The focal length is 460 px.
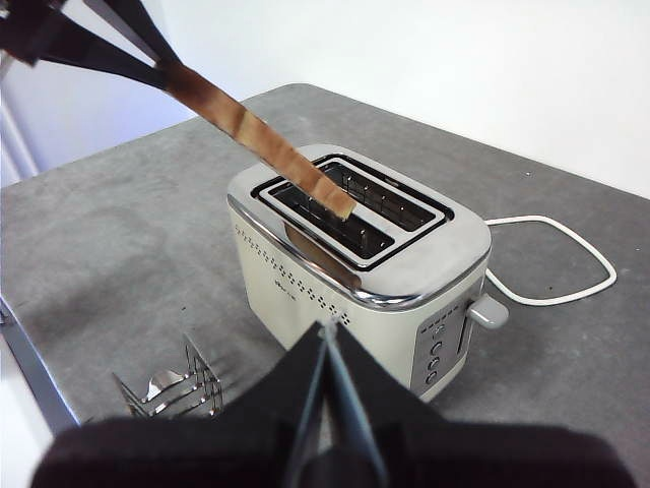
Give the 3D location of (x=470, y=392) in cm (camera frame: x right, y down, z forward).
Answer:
(14.0, 15.3, 46.7)

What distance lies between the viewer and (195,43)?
1.439 metres

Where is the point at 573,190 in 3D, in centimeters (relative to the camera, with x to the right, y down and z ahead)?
(38.2, -8.2, 73.3)

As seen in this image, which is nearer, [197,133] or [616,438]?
[616,438]

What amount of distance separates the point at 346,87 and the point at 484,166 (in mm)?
415

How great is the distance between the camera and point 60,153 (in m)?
1.405

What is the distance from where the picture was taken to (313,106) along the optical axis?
1021 millimetres

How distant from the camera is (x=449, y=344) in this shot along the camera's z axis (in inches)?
15.83

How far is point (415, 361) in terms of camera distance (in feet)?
1.233

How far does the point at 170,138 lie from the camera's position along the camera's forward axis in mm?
921

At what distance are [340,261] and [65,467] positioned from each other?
0.307 m

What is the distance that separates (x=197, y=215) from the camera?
71.8 cm

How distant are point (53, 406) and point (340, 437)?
0.482 meters

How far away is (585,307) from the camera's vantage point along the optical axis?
1.798ft

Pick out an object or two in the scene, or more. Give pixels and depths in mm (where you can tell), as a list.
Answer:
- white cord (592,249)
- slice (265,147)
- toaster (335,295): 350 mm

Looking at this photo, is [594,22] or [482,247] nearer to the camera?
[482,247]

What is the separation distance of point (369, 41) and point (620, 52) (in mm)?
477
